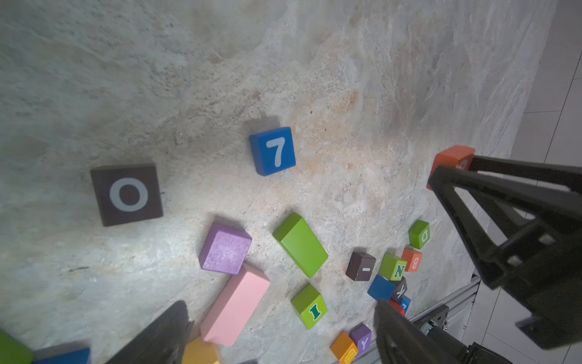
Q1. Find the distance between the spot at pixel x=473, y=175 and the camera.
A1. 148 mm

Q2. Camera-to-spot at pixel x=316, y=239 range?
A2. 192 mm

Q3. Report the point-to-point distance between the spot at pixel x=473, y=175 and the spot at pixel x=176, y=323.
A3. 202 mm

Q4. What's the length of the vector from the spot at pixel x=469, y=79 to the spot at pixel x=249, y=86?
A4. 347 mm

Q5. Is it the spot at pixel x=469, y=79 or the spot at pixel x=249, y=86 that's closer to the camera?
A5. the spot at pixel x=249, y=86

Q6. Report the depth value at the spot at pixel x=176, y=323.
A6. 82 mm

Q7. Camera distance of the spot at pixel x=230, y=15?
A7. 130 mm

